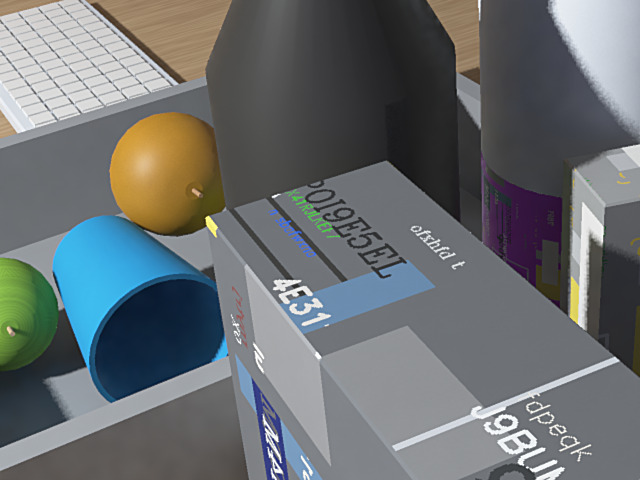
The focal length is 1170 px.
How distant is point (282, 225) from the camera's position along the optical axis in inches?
13.50

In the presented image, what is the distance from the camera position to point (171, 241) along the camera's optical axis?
755mm

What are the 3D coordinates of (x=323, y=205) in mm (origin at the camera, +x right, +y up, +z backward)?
(1, 10, -350)

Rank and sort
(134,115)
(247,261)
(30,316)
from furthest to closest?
(134,115), (30,316), (247,261)

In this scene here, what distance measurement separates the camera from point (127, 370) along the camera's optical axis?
62.9cm

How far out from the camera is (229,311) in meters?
0.360

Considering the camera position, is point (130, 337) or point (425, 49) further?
point (130, 337)

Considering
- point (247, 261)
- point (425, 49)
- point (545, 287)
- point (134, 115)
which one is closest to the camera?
point (247, 261)

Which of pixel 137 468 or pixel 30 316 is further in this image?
pixel 30 316

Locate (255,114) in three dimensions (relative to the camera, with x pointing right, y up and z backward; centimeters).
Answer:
(-2.1, 4.1, -38.4)

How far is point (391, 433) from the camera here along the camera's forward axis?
26.4 centimetres

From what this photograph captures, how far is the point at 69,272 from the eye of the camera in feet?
2.045

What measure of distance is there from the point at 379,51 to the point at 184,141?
0.929 feet

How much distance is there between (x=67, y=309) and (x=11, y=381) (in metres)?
0.061

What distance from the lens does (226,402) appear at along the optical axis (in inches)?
20.66

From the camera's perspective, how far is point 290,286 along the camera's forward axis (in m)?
0.316

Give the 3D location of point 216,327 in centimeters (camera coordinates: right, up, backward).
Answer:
(-5.5, -4.7, -62.5)

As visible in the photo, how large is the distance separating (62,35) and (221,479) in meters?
0.598

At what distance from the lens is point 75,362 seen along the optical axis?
0.656 metres

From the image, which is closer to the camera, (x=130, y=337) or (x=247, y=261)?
(x=247, y=261)

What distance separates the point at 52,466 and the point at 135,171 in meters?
0.200

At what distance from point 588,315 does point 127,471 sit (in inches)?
8.33

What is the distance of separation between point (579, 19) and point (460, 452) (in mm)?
220
